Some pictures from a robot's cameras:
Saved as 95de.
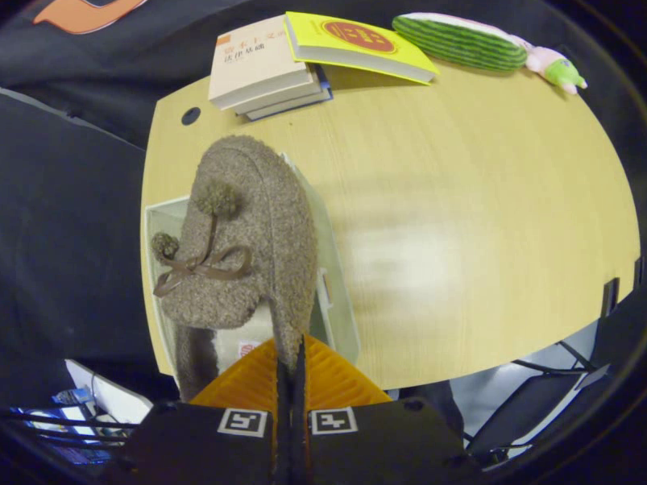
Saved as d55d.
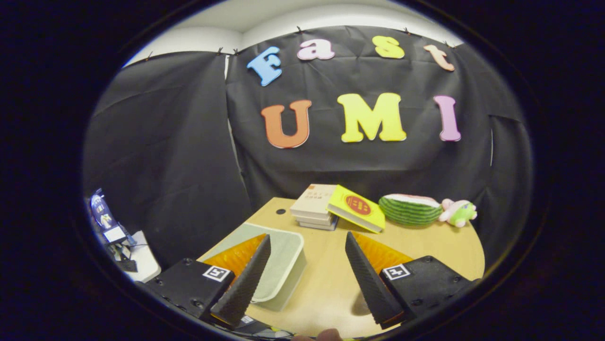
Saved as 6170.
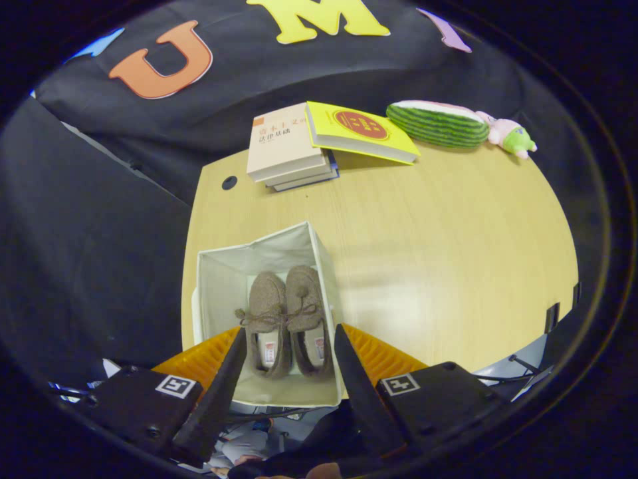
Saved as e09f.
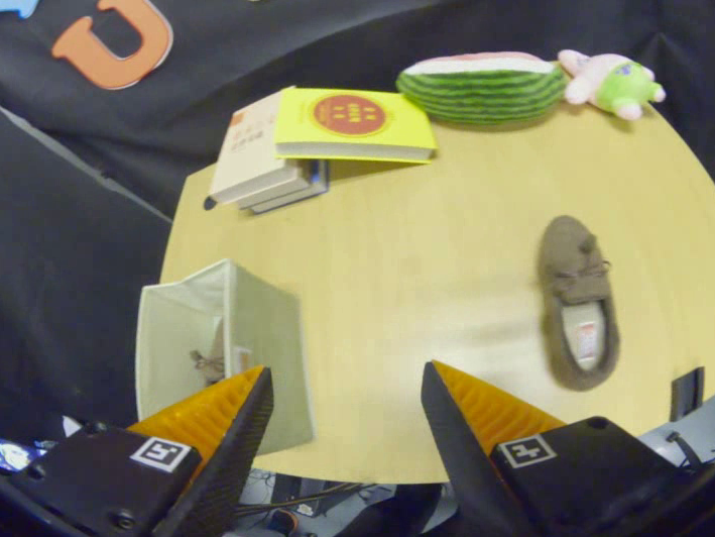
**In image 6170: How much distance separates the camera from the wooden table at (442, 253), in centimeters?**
38.1

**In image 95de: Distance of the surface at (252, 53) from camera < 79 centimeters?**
yep

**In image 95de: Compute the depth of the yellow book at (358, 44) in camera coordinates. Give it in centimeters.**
29.0

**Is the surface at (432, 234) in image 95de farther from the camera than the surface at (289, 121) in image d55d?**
nope

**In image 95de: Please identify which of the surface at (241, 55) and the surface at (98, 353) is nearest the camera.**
surface at (241, 55)

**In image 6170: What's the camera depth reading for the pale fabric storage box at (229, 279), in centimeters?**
36.0

